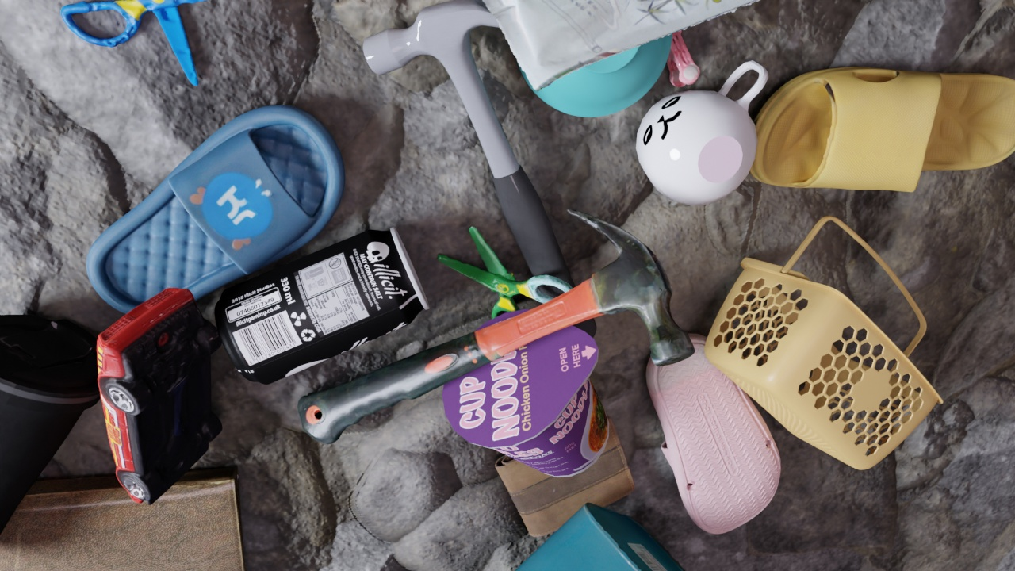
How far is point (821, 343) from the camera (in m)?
0.59
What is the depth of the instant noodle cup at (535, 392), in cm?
62.0
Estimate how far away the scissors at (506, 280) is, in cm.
60.5
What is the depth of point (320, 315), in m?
0.52
